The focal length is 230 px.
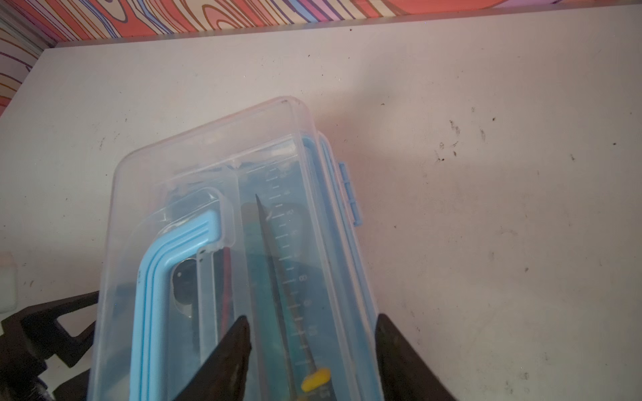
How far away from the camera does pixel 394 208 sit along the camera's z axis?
228mm

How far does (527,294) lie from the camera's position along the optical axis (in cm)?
18.3

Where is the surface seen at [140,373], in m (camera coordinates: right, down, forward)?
(-0.085, 0.082, 0.113)

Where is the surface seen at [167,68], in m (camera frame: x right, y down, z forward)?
(-0.241, -0.212, 0.384)

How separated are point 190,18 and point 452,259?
536mm

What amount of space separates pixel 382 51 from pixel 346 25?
78 millimetres

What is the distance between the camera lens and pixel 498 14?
0.277 metres

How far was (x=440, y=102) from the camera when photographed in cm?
25.5

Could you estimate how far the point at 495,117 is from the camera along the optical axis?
0.236m

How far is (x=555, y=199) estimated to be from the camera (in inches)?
7.89

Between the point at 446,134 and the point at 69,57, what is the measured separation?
71.6 cm

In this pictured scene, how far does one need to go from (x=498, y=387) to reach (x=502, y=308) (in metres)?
0.053

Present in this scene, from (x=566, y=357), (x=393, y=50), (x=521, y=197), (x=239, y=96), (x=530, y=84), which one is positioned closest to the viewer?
(x=566, y=357)

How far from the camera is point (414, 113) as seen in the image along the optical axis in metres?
0.257

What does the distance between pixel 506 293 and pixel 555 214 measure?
3.19 inches

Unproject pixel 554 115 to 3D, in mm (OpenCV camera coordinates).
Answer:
(246, -79, 224)

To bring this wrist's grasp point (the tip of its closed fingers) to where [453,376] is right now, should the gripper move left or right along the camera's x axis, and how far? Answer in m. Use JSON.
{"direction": "right", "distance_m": 0.116}

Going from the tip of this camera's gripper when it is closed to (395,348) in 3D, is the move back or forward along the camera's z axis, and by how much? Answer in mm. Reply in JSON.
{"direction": "back", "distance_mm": 22}

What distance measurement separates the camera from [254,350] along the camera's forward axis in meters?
0.146

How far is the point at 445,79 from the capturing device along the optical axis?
263 mm

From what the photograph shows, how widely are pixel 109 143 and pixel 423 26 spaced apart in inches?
19.14

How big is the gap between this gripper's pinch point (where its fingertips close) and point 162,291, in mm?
88

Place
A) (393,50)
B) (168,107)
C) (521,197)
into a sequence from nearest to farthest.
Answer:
(521,197) < (393,50) < (168,107)

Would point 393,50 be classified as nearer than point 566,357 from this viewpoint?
No

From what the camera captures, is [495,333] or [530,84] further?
[530,84]

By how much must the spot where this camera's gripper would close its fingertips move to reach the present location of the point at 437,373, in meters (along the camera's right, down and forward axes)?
(0.105, 0.080, 0.086)

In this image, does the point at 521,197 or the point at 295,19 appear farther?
the point at 295,19
